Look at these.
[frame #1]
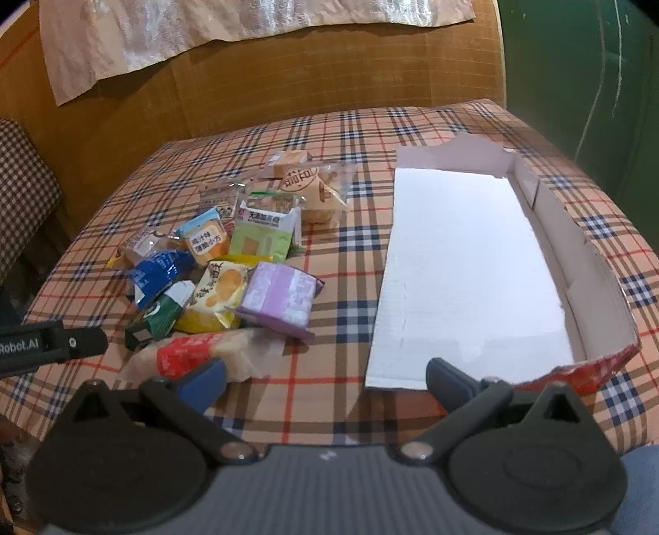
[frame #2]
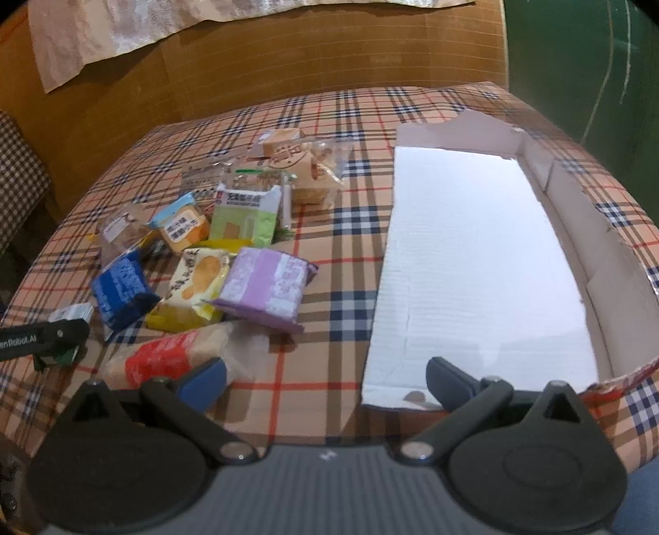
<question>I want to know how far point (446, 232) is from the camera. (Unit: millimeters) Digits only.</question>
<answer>236</answer>
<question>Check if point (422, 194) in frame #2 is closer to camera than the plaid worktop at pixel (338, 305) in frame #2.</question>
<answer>nope</answer>
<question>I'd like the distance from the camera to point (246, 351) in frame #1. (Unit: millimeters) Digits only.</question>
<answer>193</answer>
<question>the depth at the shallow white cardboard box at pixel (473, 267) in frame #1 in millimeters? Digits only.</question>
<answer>249</answer>
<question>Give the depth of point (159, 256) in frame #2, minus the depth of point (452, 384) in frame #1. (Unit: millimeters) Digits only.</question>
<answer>175</answer>
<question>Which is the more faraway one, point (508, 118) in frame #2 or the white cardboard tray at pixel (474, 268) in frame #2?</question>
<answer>point (508, 118) in frame #2</answer>
